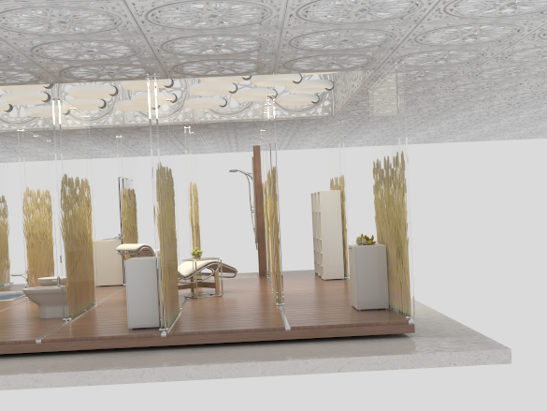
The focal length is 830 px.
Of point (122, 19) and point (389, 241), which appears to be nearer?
point (122, 19)

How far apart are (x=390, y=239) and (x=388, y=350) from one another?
179cm

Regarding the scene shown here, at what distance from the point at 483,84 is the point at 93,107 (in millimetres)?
6285

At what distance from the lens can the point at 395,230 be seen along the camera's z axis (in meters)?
8.82

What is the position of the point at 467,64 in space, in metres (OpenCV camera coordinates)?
(2.28, -1.66, 9.81)

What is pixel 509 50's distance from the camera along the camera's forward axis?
9.04m

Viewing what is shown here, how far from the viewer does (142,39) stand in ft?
25.0

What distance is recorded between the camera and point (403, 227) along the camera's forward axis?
8.39m

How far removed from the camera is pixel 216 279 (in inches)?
477

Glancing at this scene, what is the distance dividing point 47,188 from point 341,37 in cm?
763

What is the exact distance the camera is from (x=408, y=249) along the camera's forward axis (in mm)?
8455

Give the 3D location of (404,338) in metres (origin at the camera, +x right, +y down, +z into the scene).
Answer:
(1.31, 1.33, 8.31)

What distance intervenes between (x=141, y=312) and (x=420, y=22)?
13.2 ft

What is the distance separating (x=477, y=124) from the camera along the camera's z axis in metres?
17.3

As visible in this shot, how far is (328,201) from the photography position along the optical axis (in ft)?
44.8

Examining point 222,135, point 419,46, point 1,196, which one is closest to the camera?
point 419,46

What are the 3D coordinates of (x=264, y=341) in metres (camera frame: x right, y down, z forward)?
(-0.10, 1.40, 8.54)

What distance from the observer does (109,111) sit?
14.7m

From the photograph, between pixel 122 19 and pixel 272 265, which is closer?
pixel 122 19

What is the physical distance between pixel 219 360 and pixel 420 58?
13.5ft

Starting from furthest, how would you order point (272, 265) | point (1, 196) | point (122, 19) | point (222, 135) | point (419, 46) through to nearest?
point (222, 135) → point (1, 196) → point (272, 265) → point (419, 46) → point (122, 19)

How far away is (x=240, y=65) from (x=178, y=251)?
2384 millimetres
